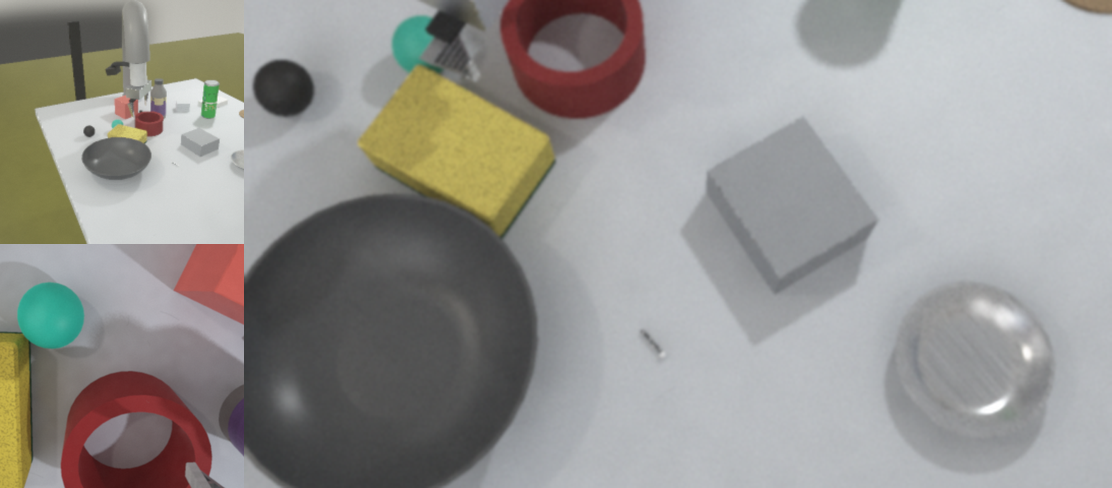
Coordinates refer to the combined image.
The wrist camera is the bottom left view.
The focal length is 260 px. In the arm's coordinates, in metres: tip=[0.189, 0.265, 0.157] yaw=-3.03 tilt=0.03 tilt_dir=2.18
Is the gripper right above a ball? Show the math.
Ball: pixel (50, 315)
Spot straight below the gripper: (90, 404)
Gap right in the picture ≈ -0.023 m
Gap up in the picture ≈ 0.075 m
Picture right, in the arm's axes = (cos(yaw), sin(yaw)) = (cos(-3.03), sin(-3.03)) = (-0.994, -0.111)
Picture up, in the arm's axes = (-sin(yaw), cos(yaw)) = (0.111, -0.994)
Move = gap right × picture right + gap up × picture up = -0.023 × (-0.994, -0.111) + 0.075 × (0.111, -0.994) = (0.031, -0.072) m
Goal = tip + move = (0.189, 0.265) + (0.031, -0.072) = (0.220, 0.193) m
Distance to move = √(0.031² + (-0.072)²) = 0.078 m
Lined up (within 0.02 m)? 0.078 ≥ 0.02, so no
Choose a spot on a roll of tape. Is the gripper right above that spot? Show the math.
Roll of tape: pixel (147, 475)
Spot straight below the gripper: (90, 404)
Gap right in the picture ≈ 0.045 m
Gap up in the picture ≈ -0.056 m
Picture right, in the arm's axes = (cos(yaw), sin(yaw)) = (cos(-3.03), sin(-3.03)) = (-0.994, -0.111)
Picture up, in the arm's axes = (-sin(yaw), cos(yaw)) = (0.111, -0.994)
Move = gap right × picture right + gap up × picture up = 0.045 × (-0.994, -0.111) + (-0.056) × (0.111, -0.994) = (-0.051, 0.051) m
Goal = tip + move = (0.189, 0.265) + (-0.051, 0.051) = (0.138, 0.316) m
Distance to move = √((-0.051)² + 0.051²) = 0.072 m
Lined up (within 0.02 m)? 0.072 ≥ 0.02, so no
